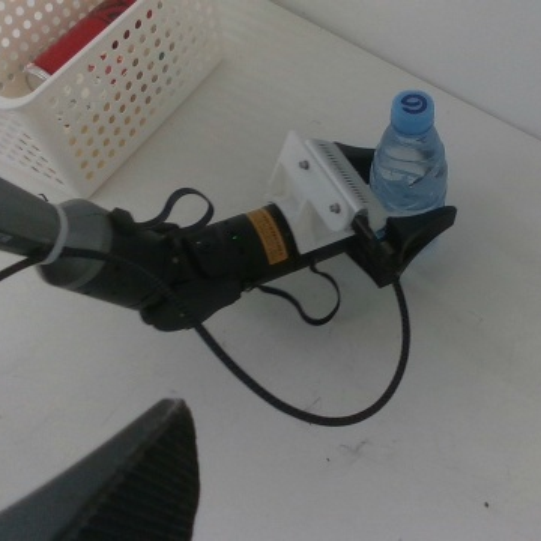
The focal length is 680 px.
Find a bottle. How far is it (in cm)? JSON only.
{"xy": [409, 163], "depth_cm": 52.5}
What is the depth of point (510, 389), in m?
0.570
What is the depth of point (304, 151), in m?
0.478
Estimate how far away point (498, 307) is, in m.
0.614
